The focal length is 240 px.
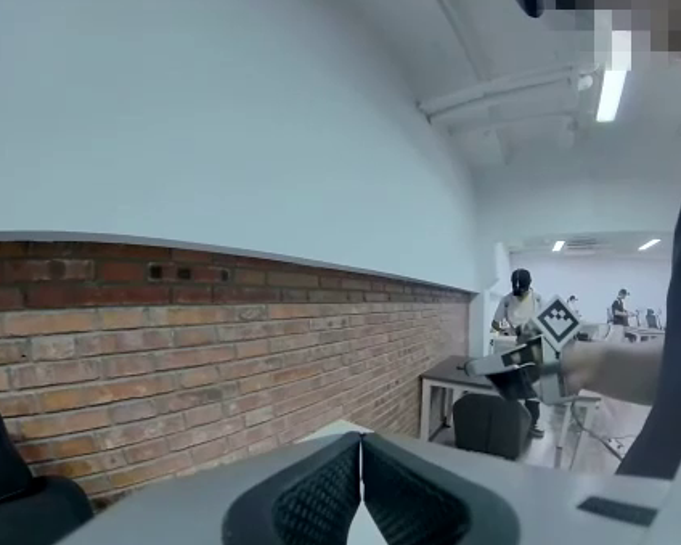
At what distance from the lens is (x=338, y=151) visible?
3.086 feet

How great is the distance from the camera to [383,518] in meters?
0.07

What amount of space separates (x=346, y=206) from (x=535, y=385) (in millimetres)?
836

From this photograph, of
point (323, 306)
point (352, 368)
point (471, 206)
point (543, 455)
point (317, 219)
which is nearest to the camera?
point (317, 219)

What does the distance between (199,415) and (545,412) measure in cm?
324.0

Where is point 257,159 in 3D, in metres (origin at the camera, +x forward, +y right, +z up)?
(0.666, -0.234, 0.325)

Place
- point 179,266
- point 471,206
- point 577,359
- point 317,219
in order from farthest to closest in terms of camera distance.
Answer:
point 471,206
point 317,219
point 179,266
point 577,359

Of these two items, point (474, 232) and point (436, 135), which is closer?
point (436, 135)

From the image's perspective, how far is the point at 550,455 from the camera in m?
1.24

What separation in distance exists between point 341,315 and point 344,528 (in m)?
1.00

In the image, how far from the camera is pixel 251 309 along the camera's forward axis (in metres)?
0.75

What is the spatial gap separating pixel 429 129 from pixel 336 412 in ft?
7.24

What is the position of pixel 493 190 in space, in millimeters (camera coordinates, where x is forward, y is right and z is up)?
(2997, 2080, 1201)

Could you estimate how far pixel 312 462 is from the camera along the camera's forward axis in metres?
0.07

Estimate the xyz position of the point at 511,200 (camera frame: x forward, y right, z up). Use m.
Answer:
(2.854, 2.266, 1.055)

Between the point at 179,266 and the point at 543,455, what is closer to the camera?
the point at 179,266

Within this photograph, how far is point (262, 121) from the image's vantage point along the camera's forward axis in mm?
687

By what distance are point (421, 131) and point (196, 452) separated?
2255 mm

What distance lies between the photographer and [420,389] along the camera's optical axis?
1.63m

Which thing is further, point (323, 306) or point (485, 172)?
point (485, 172)

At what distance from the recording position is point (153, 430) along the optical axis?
465mm

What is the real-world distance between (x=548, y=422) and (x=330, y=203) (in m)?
2.96

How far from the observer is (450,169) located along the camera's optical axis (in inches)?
88.22
